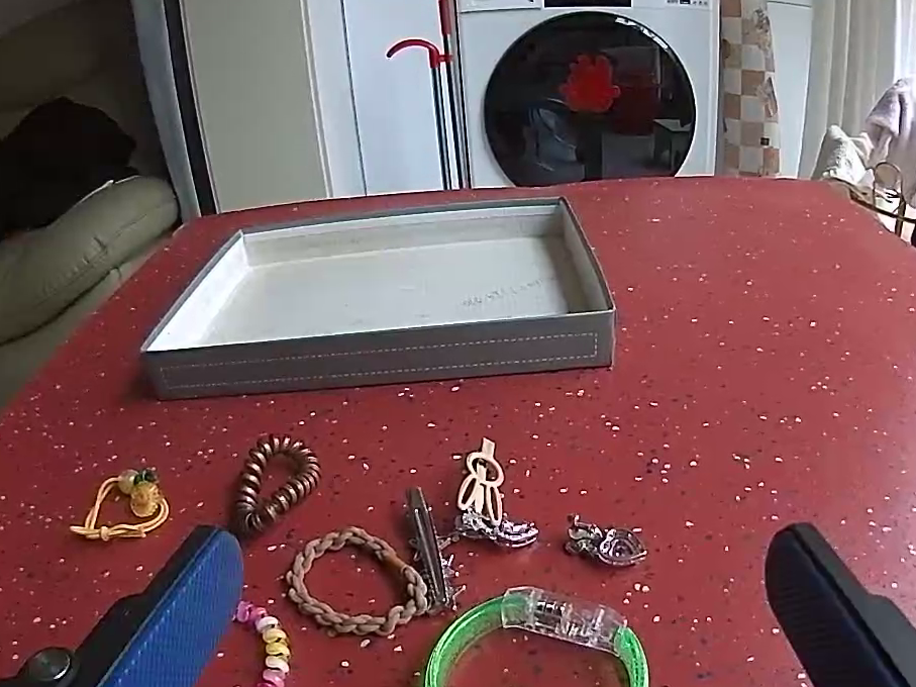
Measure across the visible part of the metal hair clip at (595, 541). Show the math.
Real size ≈ 3.4 cm
Edges: (568, 533), (646, 556)
Apparent size = √((646 − 568)² + (556 − 533)²) = 81 px
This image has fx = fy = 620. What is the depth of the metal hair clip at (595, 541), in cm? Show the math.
Depth = focal length × real size / apparent size = 620 × 3.4 / 81 = 26.0 cm
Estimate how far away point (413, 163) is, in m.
1.472
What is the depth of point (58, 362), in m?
0.421
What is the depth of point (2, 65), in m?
1.233
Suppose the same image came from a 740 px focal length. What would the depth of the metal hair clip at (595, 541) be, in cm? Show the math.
Depth = focal length × real size / apparent size = 740 × 3.4 / 81 = 31.1 cm
